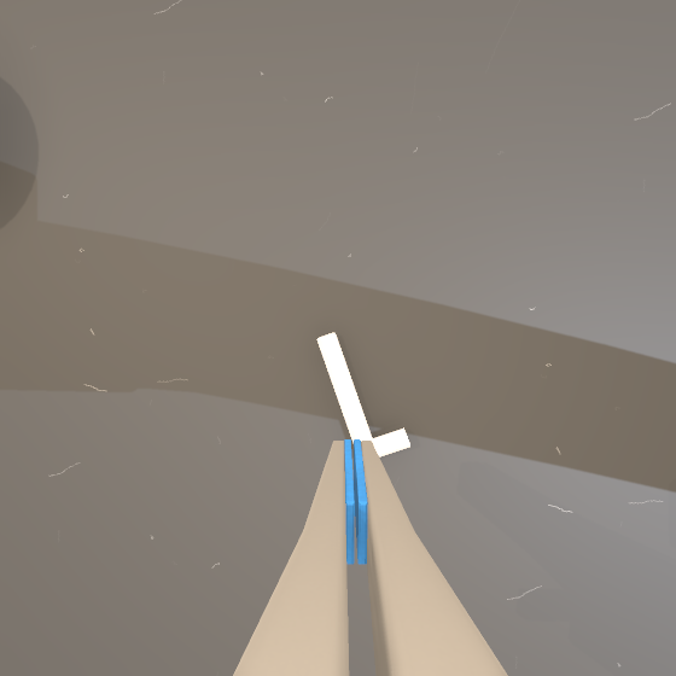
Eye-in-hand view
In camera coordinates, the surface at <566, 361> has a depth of 0.19 m.
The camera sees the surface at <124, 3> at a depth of 0.19 m.
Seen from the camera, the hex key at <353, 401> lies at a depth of 0.18 m.
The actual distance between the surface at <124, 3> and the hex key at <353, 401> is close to 0.22 m.
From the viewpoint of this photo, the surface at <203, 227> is 0.19 m away.
